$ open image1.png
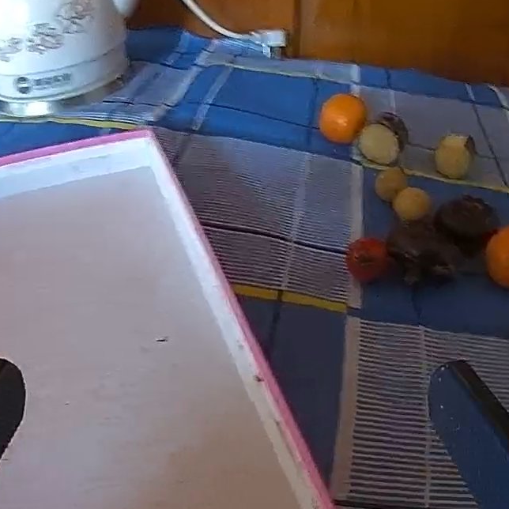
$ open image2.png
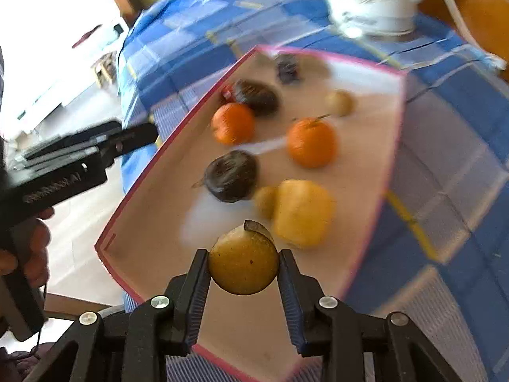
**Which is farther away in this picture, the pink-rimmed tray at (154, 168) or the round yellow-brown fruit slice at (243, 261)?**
the pink-rimmed tray

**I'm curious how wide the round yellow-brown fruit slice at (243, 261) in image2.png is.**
approximately 33 millimetres

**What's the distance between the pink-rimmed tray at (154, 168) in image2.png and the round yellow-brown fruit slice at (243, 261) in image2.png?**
approximately 152 millimetres

